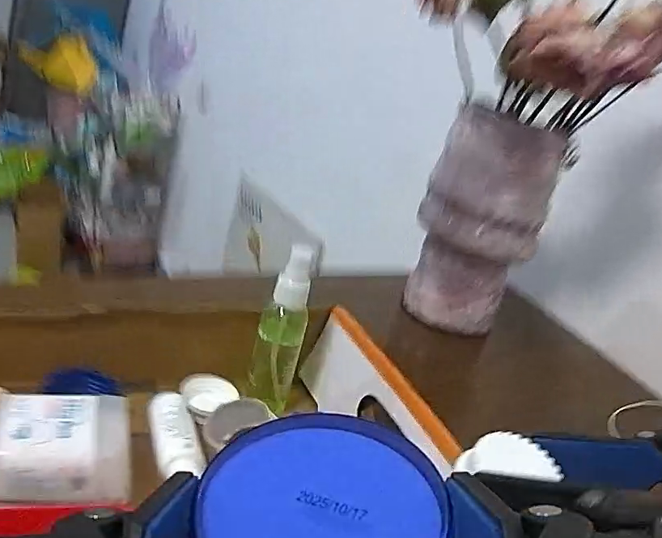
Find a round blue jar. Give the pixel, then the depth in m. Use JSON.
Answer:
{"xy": [321, 524], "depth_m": 0.129}

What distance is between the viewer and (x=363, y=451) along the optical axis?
148mm

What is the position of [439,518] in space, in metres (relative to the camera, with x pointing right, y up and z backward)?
(0.025, -0.058, -0.131)

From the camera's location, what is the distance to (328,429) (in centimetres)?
15.3

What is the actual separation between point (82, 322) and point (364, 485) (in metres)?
0.302

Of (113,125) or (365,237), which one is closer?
(365,237)

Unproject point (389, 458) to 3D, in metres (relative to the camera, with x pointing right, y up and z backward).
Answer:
(0.015, -0.047, -0.147)

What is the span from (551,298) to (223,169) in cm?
112.5

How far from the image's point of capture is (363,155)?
1.177m

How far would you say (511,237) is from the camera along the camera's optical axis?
1.976ft

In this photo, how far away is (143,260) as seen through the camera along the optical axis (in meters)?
2.148

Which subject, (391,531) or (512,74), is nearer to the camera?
(391,531)

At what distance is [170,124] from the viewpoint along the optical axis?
77.18 inches

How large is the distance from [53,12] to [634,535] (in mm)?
2809

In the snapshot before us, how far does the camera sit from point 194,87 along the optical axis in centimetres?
188.4

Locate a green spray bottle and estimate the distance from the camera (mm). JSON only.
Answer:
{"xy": [283, 334], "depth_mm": 411}

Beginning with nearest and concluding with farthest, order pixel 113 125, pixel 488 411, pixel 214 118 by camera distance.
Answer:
pixel 488 411
pixel 214 118
pixel 113 125

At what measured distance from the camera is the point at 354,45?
3.967 feet

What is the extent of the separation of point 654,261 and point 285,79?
1.016m
